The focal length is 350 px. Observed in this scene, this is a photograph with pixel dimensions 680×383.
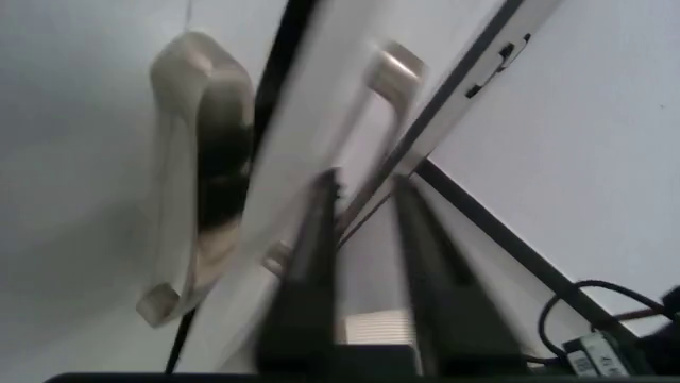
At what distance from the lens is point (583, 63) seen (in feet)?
2.529

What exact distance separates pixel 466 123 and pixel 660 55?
0.406 meters

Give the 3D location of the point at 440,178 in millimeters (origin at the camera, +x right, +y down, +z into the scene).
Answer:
(316, -52, 1070)

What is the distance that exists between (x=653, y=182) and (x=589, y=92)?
0.272 meters

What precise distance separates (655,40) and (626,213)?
0.409 m

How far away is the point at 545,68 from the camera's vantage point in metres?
0.809

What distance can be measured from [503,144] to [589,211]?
287mm

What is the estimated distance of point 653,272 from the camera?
0.907 metres

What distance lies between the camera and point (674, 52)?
698 millimetres

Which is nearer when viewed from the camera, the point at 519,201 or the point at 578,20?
the point at 578,20

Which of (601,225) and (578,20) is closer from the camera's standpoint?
(578,20)

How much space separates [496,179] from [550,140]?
0.559ft

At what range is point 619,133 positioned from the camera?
80.1 cm

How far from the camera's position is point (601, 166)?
2.786ft

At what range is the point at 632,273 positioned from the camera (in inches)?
36.71

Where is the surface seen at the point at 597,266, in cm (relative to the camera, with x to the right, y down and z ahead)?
(73.6, 20.3, 97.0)

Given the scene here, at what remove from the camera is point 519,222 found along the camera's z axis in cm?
101.7

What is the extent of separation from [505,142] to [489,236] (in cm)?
29.8

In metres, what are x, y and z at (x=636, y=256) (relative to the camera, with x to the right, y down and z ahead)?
(0.794, 0.165, 0.907)

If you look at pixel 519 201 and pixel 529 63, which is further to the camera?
pixel 519 201

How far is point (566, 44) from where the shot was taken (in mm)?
767
